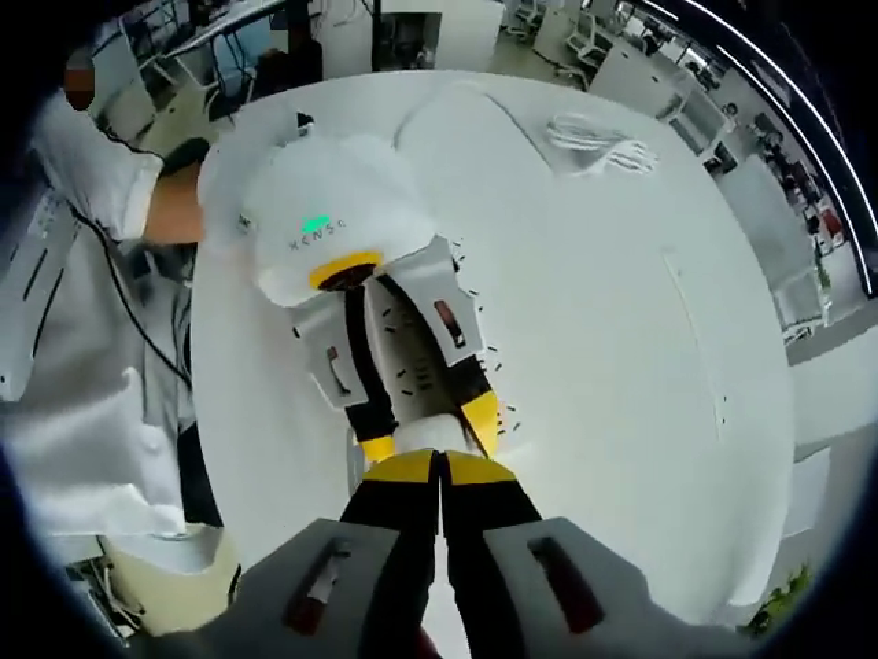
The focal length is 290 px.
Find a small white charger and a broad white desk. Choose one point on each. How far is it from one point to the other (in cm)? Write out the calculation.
Small white charger: pixel (436, 437), depth ≈ 14.2 cm
Broad white desk: pixel (618, 343), depth ≈ 25.7 cm
Gap across the image ≈ 18.8 cm
Depth gap = 25.7 - 14.2 = 11.5 cm
Distance = √(gap across the image² + depth gap²) = √(18.8² + 11.5²) = 22.0 cm
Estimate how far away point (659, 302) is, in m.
0.28
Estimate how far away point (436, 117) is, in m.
0.33
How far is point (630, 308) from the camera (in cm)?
27.4
